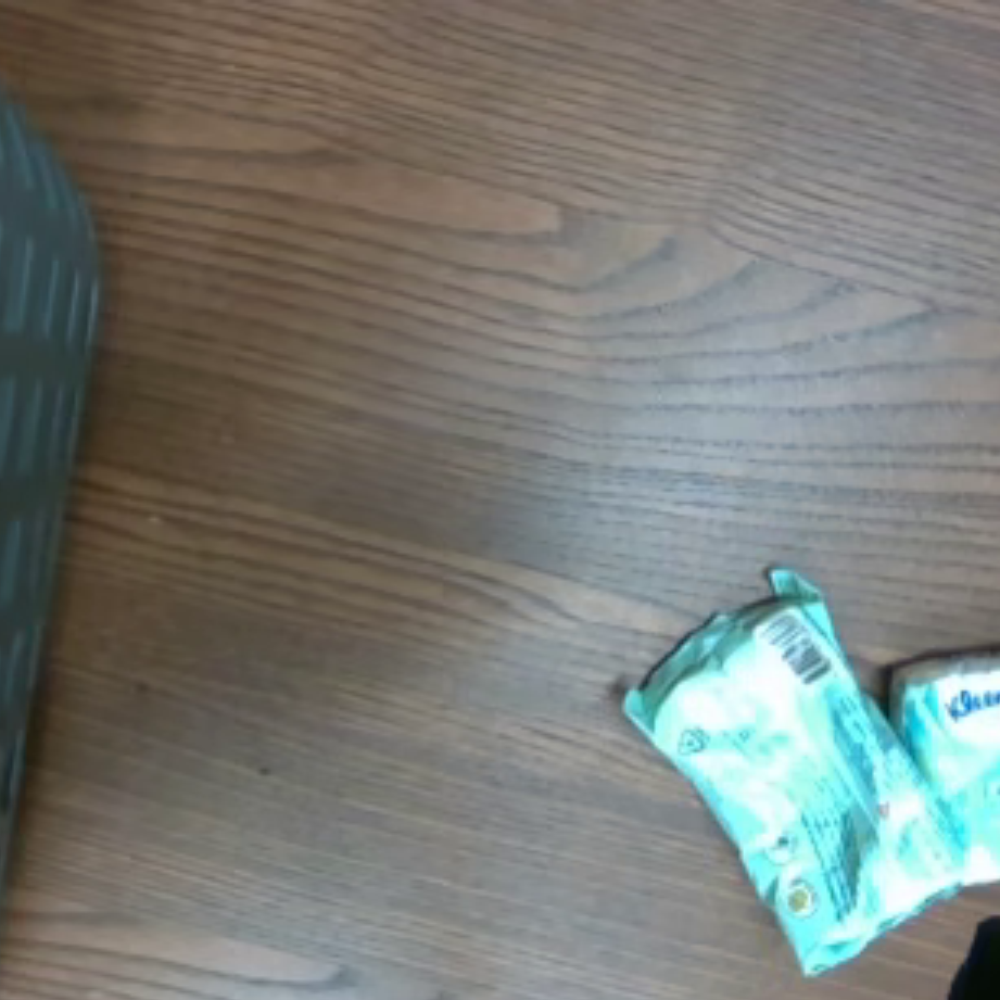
The teal foil packet located at (750, 705) length?
a: 11.6 cm b: 3.8 cm c: 6.6 cm
a
Any idea how wide the teal foil packet located at (750, 705) is?
a: 3.9 cm b: 2.4 cm c: 6.4 cm d: 1.4 cm
c
Find the depth of the teal foil packet located at (750, 705).
a: 4.5 cm b: 17.9 cm c: 9.0 cm d: 35.7 cm
d
